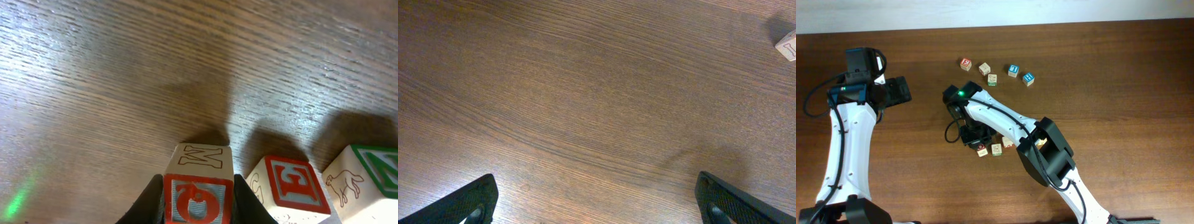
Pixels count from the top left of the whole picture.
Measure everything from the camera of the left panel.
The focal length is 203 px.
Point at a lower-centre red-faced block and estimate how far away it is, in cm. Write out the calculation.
Position in the image: (199, 187)
Opposite edges: (163, 183), (233, 183)
Span in pixels = 233 - 163 = 70 px
Actual span ~ 2.8 cm
Distance = focal length * actual span / span in pixels = 203 * 2.8 / 70 = 8.1 cm
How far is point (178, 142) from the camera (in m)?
0.112
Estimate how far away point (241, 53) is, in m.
0.076
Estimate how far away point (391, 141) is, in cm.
10.2
